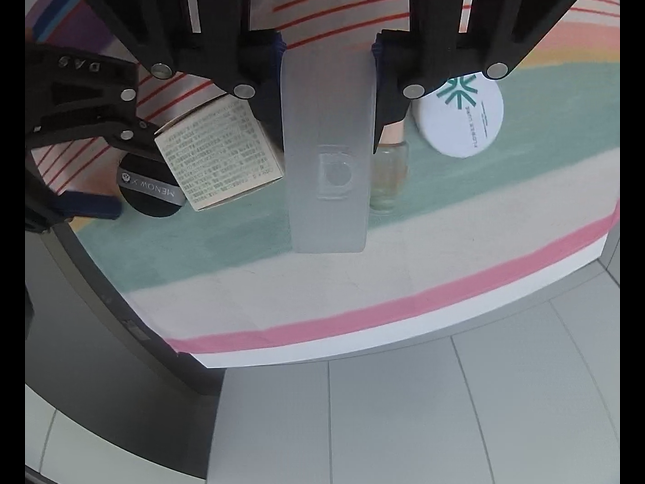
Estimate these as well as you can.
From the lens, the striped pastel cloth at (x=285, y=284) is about 9 inches away.
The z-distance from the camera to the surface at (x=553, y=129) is 6 inches.
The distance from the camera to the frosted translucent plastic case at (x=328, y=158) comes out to 3 inches.
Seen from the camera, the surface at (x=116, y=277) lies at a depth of 9 inches.
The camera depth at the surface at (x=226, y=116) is 4 inches.
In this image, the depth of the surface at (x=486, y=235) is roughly 8 inches.
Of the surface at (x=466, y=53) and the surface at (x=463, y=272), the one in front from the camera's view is the surface at (x=466, y=53).
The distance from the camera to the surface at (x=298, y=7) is 4 inches.
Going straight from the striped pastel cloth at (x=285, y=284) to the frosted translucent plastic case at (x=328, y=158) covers 6 inches.
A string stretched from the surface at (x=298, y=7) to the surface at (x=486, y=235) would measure 8 inches.
